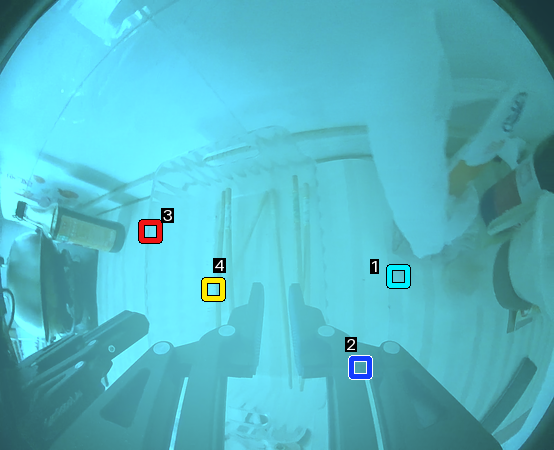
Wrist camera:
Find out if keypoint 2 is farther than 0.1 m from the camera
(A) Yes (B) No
B
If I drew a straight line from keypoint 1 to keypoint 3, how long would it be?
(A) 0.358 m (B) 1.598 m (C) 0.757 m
A
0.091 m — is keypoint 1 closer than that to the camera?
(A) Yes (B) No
B
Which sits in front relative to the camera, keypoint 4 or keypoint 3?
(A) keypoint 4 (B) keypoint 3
A
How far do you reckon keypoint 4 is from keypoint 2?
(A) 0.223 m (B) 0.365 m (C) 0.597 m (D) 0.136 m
A
